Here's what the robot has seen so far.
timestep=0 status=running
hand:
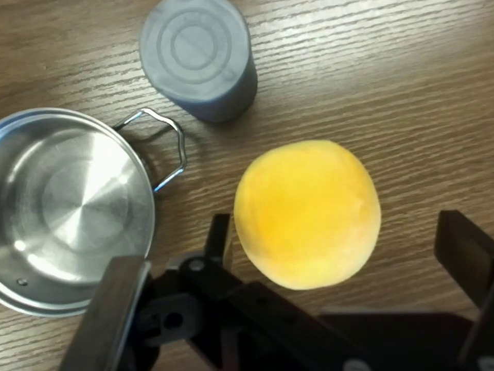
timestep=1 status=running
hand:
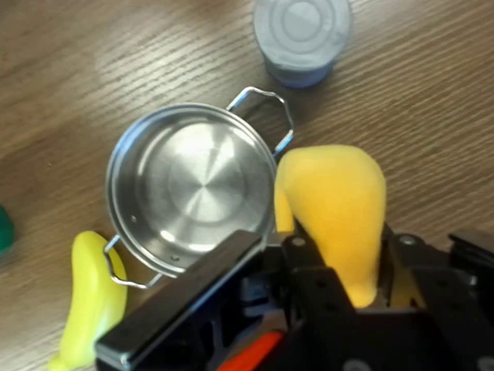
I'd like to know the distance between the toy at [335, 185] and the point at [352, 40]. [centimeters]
11.5 cm.
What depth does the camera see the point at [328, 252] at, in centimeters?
14.2 cm.
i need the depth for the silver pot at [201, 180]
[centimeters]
24.4 cm.
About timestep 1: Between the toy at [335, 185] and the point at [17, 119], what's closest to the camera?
The toy at [335, 185].
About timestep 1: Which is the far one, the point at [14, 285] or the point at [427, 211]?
The point at [14, 285].
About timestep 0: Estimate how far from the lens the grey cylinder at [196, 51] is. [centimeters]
14.4 cm.
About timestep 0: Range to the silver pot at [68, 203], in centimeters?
21.7 cm.
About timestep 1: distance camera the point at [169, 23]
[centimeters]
23.7 cm.
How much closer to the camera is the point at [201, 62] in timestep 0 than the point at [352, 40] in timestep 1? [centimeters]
8.0 cm.
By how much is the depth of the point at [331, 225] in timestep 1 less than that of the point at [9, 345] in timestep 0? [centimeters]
8.5 cm.
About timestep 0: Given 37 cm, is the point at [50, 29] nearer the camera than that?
Yes.
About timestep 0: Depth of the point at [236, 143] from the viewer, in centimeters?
21.3 cm.
